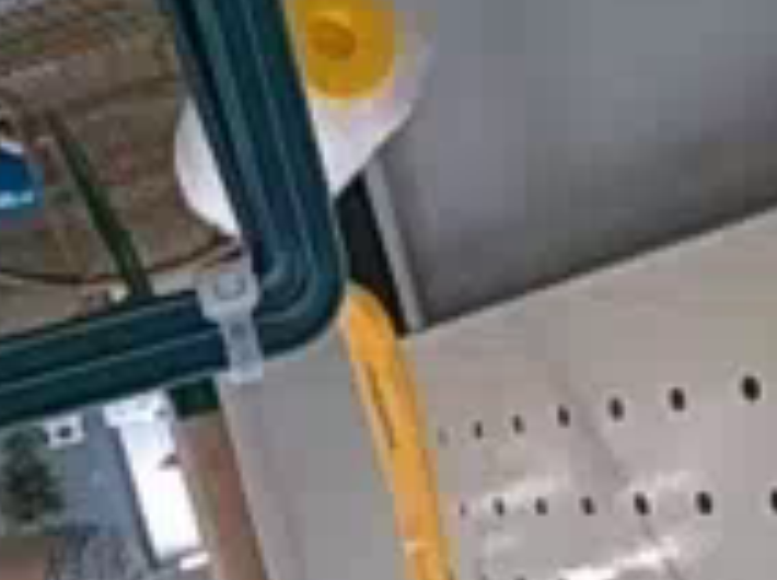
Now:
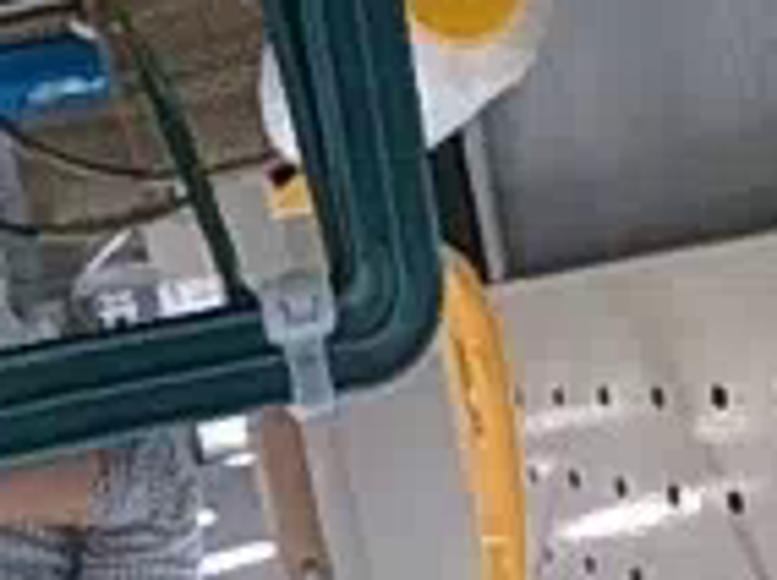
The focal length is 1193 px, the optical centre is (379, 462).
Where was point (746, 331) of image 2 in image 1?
[631, 346]
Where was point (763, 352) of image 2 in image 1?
[648, 364]
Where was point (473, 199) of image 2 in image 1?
[386, 258]
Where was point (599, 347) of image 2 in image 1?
[508, 379]
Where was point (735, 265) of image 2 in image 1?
[616, 288]
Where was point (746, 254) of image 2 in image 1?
[625, 277]
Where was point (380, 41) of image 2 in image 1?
[260, 82]
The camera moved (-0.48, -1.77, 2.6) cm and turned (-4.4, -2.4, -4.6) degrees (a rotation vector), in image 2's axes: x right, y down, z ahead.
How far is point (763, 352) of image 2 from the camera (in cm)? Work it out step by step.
Match in image 1: (648, 364)
Lens distortion: small
Corrected for the turn = (648, 364) rotated by (4.4, 2.4, 4.6) degrees = (714, 294)
Parallax in y = 294 - 352 = -58 px
Pixels from centre = 294 - 462 = -168 px
Depth = (focal length · move down - pixels from centre · move ahead) / parallax = (1193 · (-1.77) - (-168) · 2.6) / (-58) = (-2111.61 - (-436.8)) / (-58) = -1674.81 / (-58) = 28.9 cm
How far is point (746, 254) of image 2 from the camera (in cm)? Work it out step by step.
Match in image 1: (625, 277)
Lens distortion: small
Corrected for the turn = (625, 277) rotated by (4.4, 2.4, 4.6) degrees = (700, 203)
Parallax in y = 203 - 254 = -51 px
Pixels from centre = 203 - 462 = -259 px
Depth = (focal length · move down - pixels from centre · move ahead) / parallax = (1193 · (-1.77) - (-259) · 2.6) / (-51) = (-2111.61 - (-673.4)) / (-51) = -1438.21 / (-51) = 28.2 cm
